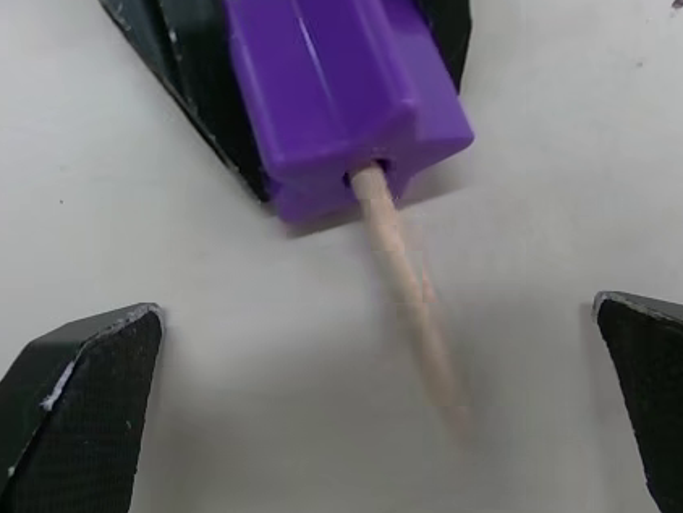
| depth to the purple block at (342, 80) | 8.7 centimetres |
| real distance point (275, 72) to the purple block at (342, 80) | 0.9 centimetres |
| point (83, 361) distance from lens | 7.2 centimetres |
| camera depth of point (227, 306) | 10.5 centimetres |
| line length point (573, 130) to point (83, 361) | 9.2 centimetres |
